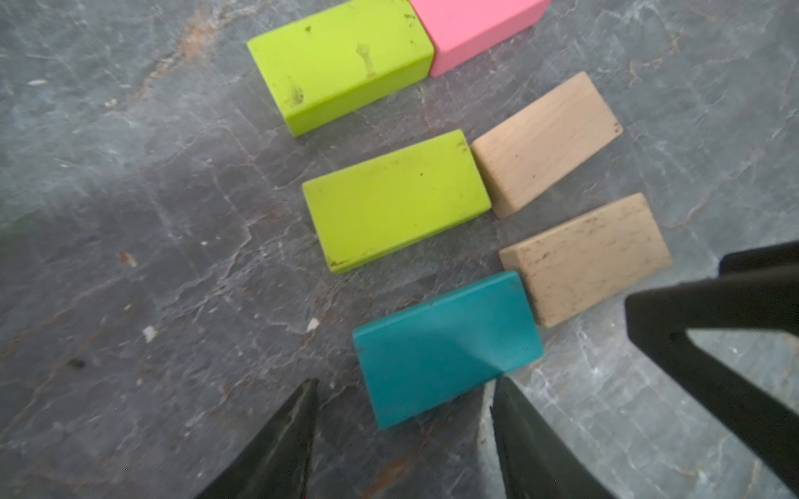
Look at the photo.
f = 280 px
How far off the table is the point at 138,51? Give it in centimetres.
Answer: ~0.0 centimetres
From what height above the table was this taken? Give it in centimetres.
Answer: ~10.6 centimetres
